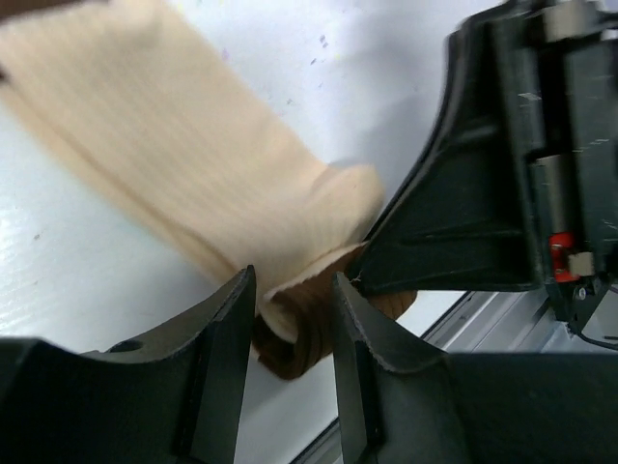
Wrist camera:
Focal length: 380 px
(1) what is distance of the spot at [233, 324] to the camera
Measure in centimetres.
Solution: 10.5 cm
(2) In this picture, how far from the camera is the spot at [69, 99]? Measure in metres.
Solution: 0.144 m
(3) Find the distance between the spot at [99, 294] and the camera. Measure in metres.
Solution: 0.142 m
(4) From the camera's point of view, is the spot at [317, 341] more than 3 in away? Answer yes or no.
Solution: yes
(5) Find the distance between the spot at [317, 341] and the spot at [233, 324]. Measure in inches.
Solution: 2.6 in
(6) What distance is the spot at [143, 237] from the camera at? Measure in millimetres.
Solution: 153 mm
